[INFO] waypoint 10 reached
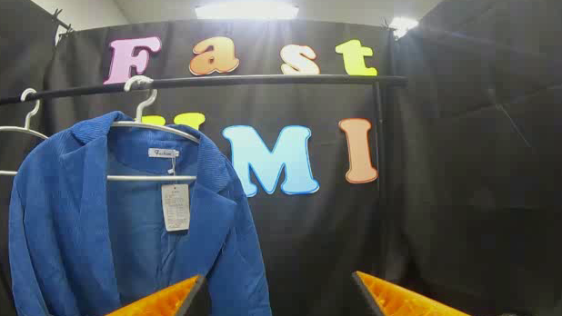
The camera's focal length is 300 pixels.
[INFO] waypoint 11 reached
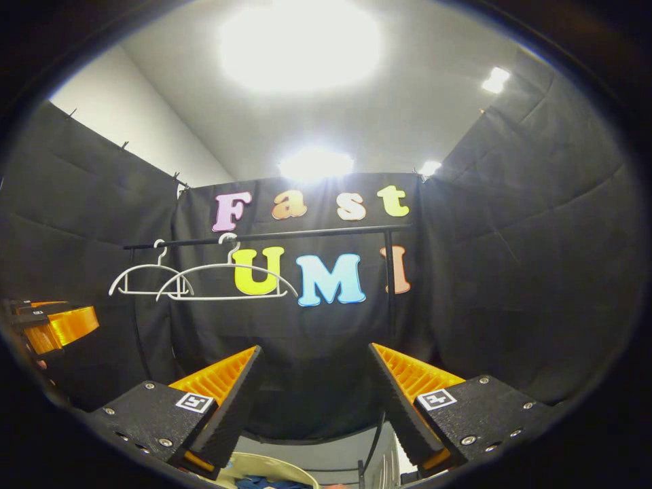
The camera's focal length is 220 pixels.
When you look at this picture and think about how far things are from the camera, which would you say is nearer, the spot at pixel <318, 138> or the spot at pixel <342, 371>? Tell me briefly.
The nearer one is the spot at pixel <342, 371>.
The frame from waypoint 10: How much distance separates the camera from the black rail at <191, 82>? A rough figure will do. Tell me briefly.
It's roughly 18 in from the lens.
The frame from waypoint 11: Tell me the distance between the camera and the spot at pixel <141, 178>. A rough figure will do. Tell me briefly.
Around 38 in.
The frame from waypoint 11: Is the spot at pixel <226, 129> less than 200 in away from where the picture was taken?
Yes.
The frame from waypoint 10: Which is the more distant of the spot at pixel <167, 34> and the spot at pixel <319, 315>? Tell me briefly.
Farther: the spot at pixel <167, 34>
